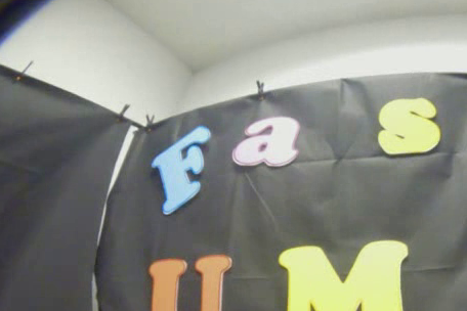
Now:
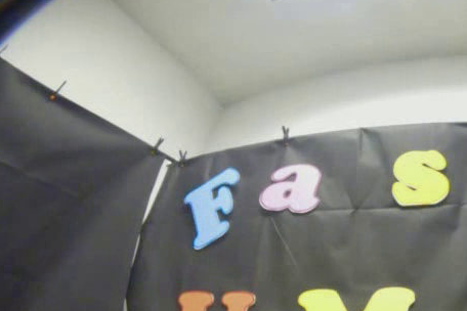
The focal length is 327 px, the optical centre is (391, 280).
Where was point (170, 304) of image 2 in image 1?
[140, 276]
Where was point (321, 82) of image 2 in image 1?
[295, 40]
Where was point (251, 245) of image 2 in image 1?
[225, 204]
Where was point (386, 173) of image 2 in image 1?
[371, 122]
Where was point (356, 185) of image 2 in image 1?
[339, 135]
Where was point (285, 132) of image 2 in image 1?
[259, 86]
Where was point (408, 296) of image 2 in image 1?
[400, 250]
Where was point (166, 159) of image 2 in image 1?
[132, 125]
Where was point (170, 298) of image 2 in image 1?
[140, 269]
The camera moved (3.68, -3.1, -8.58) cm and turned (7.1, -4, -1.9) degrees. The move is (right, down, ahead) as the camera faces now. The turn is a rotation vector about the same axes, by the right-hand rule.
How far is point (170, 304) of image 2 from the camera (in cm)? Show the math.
Match in image 1: (140, 276)
Lens distortion: too large to triangulate
Depth ≈ 95.2 cm
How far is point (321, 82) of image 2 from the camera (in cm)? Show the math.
Match in image 1: (295, 40)
Lens distortion: too large to triangulate
Depth ≈ 182.2 cm
